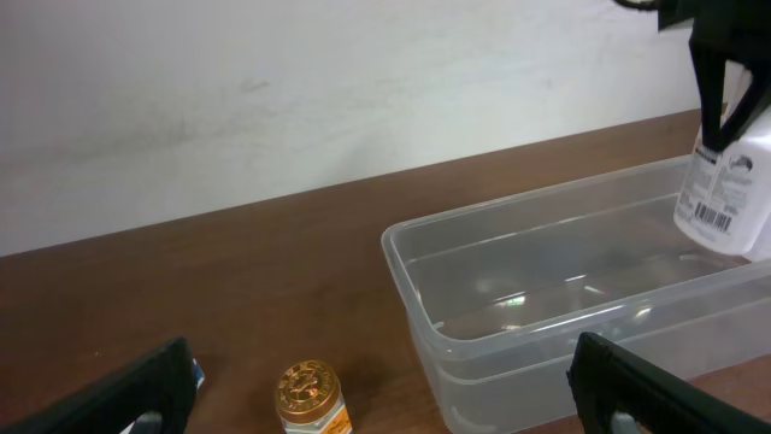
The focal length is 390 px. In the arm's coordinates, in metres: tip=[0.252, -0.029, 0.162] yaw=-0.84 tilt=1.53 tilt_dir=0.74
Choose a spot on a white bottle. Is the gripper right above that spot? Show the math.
White bottle: pixel (724, 203)
Spot straight below the gripper: below the image
Gap right in the image ≈ 0.223 m
Gap up in the image ≈ 0.171 m
Image right, in the arm's axes = (cos(yaw), sin(yaw)) = (cos(-0.84), sin(-0.84)) = (0.667, -0.745)
Image up, in the arm's axes = (-sin(yaw), cos(yaw)) = (0.745, 0.667)
Move = gap right · image right + gap up · image up = 0.223 · (0.667, -0.745) + 0.171 · (0.745, 0.667) = (0.276, -0.052) m
New position = tip + move = (0.252, -0.029) + (0.276, -0.052) = (0.528, -0.081) m
Distance to move = √(0.276² + (-0.052)²) = 0.281 m
Lined up (within 0.02 m)? 0.281 ≥ 0.02, so no
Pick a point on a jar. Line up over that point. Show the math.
Jar: pixel (311, 410)
Spot straight below the gripper: below the image
Gap right in the image ≈ -0.061 m
Gap up in the image ≈ 0.077 m
Image right, in the arm's axes = (cos(yaw), sin(yaw)) = (cos(-0.84), sin(-0.84)) = (0.667, -0.745)
Image up, in the arm's axes = (-sin(yaw), cos(yaw)) = (0.745, 0.667)
Move = gap right · image right + gap up · image up = -0.061 · (0.667, -0.745) + 0.077 · (0.745, 0.667) = (0.017, 0.097) m
New position = tip + move = (0.252, -0.029) + (0.017, 0.097) = (0.269, 0.068) m
Distance to move = √(0.017² + 0.097²) = 0.098 m
Lined up before moving (within 0.02 m)? 0.098 ≥ 0.02, so no
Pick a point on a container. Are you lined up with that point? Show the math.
Container: pixel (534, 267)
Spot straight below the gripper: below the image
Gap right in the image ≈ 0.110 m
Gap up in the image ≈ 0.213 m
Image right, in the arm's axes = (cos(yaw), sin(yaw)) = (cos(-0.84), sin(-0.84)) = (0.667, -0.745)
Image up, in the arm's axes = (-sin(yaw), cos(yaw)) = (0.745, 0.667)
Move = gap right · image right + gap up · image up = 0.110 · (0.667, -0.745) + 0.213 · (0.745, 0.667) = (0.232, 0.060) m
New position = tip + move = (0.252, -0.029) + (0.232, 0.060) = (0.484, 0.031) m
Distance to move = √(0.232² + 0.060²) = 0.240 m
Lined up (within 0.02 m)? 0.240 ≥ 0.02, so no
